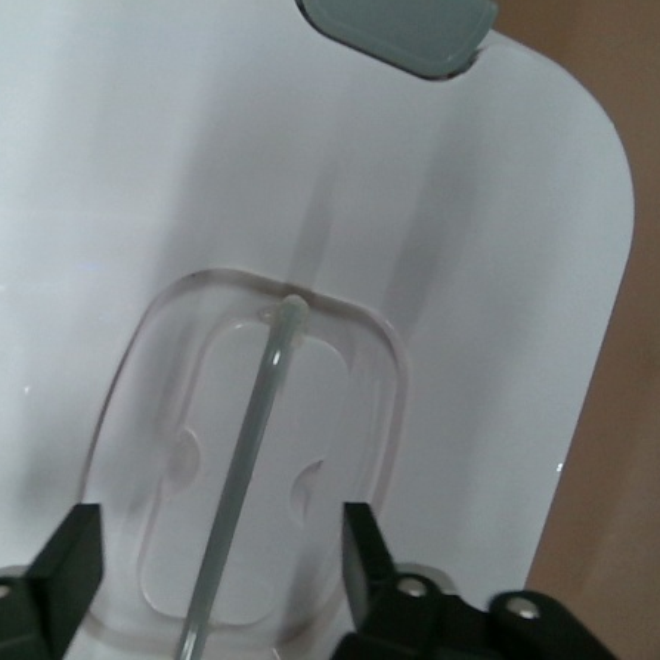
**Question:** left or right for the grey clip
**Answer:** Right

**Question:** Which way in the onboard image, up or down, gets the tool pointing at the grey clip?
**Answer:** Up

**Question:** Distance from the jaw tips to the grey clip along the approach axis?
**Answer:** 2.0 inches

